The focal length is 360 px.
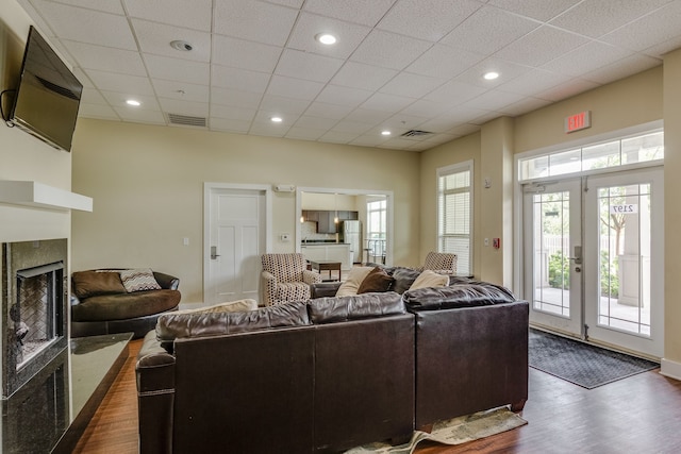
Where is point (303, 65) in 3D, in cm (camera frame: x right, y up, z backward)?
(-36, 158, -350)

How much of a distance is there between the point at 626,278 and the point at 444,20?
329 cm

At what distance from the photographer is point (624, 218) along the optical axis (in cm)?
384

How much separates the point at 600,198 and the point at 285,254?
4.42 metres

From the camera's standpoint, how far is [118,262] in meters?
5.32

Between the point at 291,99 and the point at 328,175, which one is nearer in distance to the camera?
the point at 291,99

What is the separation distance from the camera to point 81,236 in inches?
203

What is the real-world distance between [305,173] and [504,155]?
3.24 meters

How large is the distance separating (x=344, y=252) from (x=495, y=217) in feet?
15.9

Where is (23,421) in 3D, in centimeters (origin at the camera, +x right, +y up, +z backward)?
(-188, -115, -212)

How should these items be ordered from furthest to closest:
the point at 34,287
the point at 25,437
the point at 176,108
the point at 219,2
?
the point at 176,108 → the point at 34,287 → the point at 219,2 → the point at 25,437

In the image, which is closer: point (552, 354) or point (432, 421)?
point (432, 421)

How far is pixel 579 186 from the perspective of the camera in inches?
169

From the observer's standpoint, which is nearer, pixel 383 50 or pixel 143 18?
pixel 143 18

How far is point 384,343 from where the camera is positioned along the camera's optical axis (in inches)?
85.3

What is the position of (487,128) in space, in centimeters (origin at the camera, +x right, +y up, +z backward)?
(221, 149, -537)

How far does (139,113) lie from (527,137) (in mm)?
5346

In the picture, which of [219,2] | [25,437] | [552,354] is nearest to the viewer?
[25,437]

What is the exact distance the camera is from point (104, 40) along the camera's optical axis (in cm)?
304

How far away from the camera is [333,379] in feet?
6.69

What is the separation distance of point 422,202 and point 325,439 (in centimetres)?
579

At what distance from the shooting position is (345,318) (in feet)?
7.04

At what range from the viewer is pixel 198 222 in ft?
18.9
